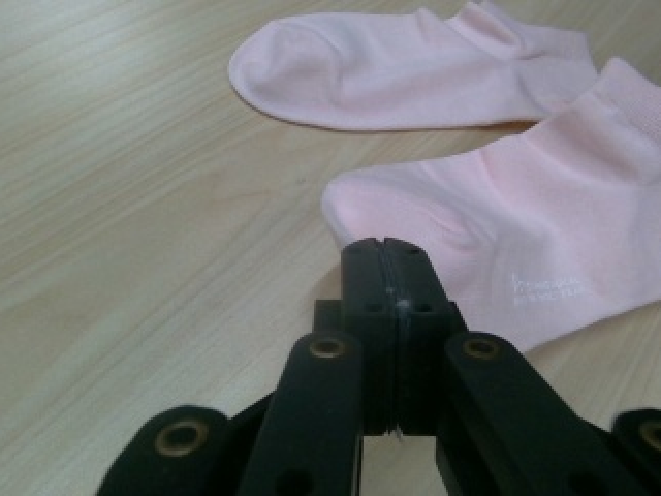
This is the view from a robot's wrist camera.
I'd like the distance from the camera to the surface at 459,151. Answer in a sentence.
The surface at 459,151 sits about 21.1 centimeters away.
camera distance: the surface at 209,32 less than the surface at 589,271? Reply YES or NO.
NO
depth check: the surface at 374,331 vs the surface at 151,153, which is farther
Answer in a sentence.
That's the surface at 151,153.
How much extra distance from the camera does the surface at 166,56 have compared with the surface at 461,358? Tell me briefly.
About 14.9 centimeters further away.
Estimate the true distance between the surface at 209,32 and the surface at 589,271. Answer in a sentence.
It comes to 20.8 centimeters.
Report the point-to-point distance between the surface at 459,151 and the surface at 461,358. Tell me briefly.
Somewhere around 16.1 centimeters.
